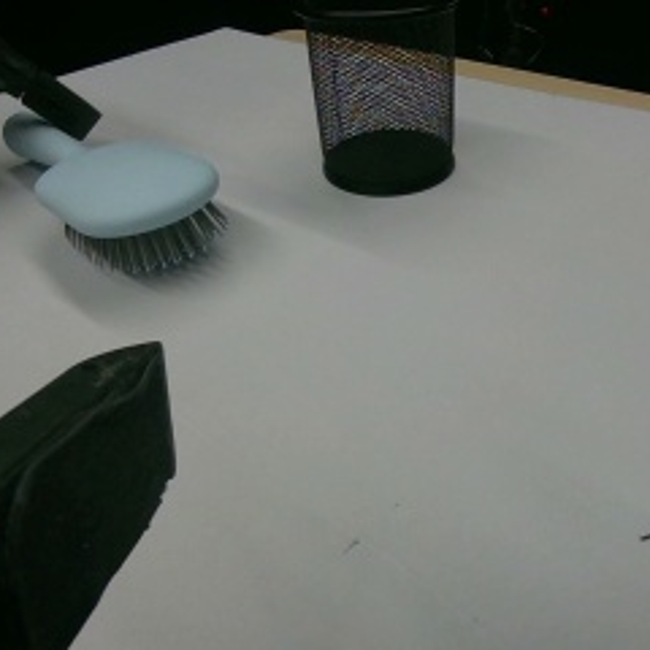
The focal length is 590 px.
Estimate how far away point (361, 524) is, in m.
0.186
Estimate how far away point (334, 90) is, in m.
0.315
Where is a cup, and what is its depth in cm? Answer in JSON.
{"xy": [380, 41], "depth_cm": 28.9}
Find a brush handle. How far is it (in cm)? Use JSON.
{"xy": [36, 142], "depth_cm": 36.7}
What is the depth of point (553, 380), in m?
0.229
